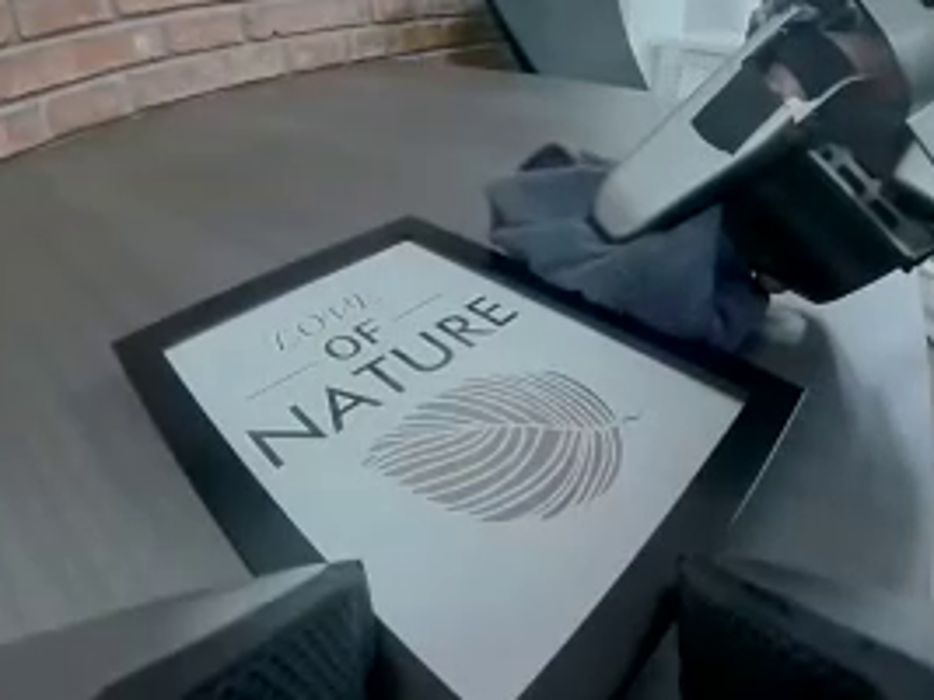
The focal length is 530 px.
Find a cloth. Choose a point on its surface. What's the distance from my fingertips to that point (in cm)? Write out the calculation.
Where the fingertips would meet: at (555, 556), depth ~ 11.0 cm
Cloth: at (676, 281), depth ~ 18.0 cm
Forward = object depth - fingertip depth = 18.0 - 11.0 = 7.0 cm
Right of the fingertips ~ 4.7 cm
Down from the fingertips ~ -6.4 cm
Straight-line distance = sqrt(forward**2 + right**2 + down**2) = sqrt(7.0**2 + 4.7**2 + (-6.4)**2) = 10.6 cm
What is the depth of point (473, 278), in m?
0.23
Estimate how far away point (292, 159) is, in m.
0.39
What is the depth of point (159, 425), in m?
0.15
